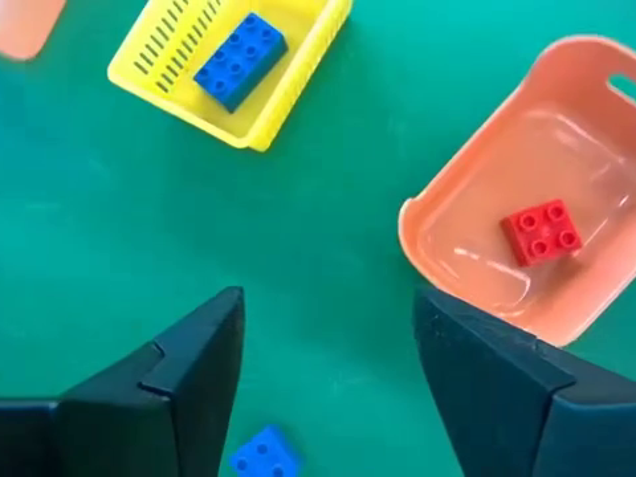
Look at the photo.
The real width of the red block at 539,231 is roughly 36 mm.
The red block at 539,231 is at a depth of 254 mm.
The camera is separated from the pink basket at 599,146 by 268 mm.
